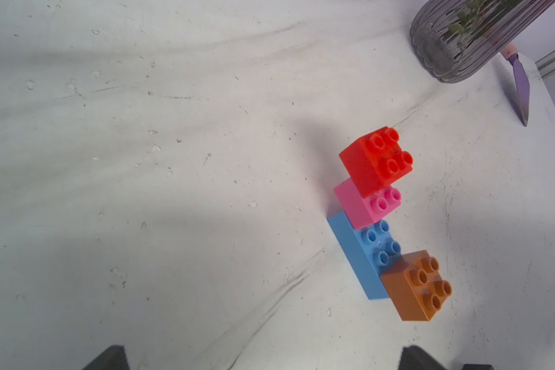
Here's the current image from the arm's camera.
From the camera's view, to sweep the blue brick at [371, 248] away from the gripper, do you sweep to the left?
no
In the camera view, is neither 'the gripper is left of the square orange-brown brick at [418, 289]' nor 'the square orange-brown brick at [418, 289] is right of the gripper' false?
yes
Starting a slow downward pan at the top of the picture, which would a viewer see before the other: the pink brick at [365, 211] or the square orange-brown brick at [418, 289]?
the pink brick
